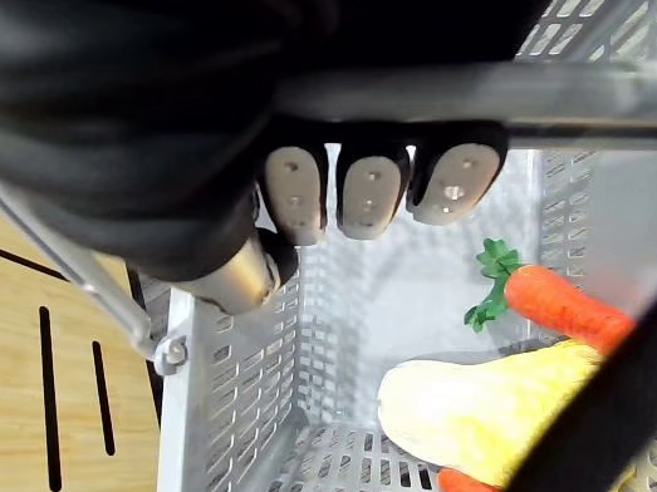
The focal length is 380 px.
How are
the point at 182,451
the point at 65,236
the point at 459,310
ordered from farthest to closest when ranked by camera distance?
the point at 459,310
the point at 182,451
the point at 65,236

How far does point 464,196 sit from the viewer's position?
0.091 meters

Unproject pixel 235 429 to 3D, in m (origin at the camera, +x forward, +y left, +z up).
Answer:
(0.204, 0.051, -0.101)

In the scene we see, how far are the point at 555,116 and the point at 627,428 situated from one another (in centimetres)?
17.2

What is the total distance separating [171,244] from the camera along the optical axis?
66 millimetres

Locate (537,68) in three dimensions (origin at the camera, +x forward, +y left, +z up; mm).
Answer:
(72, -38, 32)

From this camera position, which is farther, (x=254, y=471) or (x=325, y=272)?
(x=325, y=272)

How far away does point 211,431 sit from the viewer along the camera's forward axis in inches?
7.13

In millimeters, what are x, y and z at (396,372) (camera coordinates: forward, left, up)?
(315, -55, -104)

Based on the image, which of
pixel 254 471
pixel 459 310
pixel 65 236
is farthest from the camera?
pixel 459 310

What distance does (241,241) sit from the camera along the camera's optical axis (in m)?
0.081

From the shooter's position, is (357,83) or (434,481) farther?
(434,481)

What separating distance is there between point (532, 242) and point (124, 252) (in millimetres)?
338

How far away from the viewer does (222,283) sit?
0.089 m

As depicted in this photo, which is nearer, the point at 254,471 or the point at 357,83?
the point at 357,83

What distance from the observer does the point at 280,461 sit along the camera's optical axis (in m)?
0.264

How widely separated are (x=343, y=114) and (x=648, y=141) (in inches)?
2.46

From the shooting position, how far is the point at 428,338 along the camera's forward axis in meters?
0.343

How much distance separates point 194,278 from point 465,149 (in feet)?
0.202

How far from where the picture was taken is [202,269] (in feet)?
0.254

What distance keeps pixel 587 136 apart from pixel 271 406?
0.245m

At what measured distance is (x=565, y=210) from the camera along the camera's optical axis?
0.294m

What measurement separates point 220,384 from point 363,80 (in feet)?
0.531
